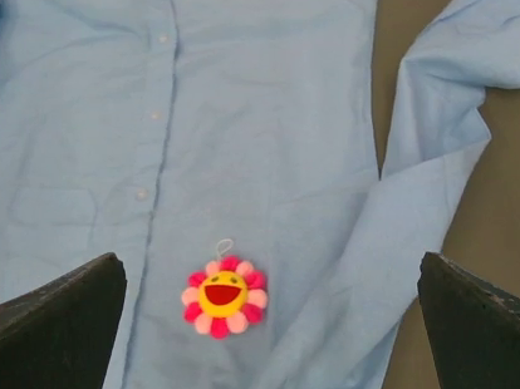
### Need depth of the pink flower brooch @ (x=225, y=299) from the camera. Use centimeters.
roughly 39.0 cm

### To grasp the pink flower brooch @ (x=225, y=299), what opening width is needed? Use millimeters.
roughly 69 mm

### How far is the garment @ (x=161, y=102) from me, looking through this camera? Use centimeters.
roughly 49.2 cm

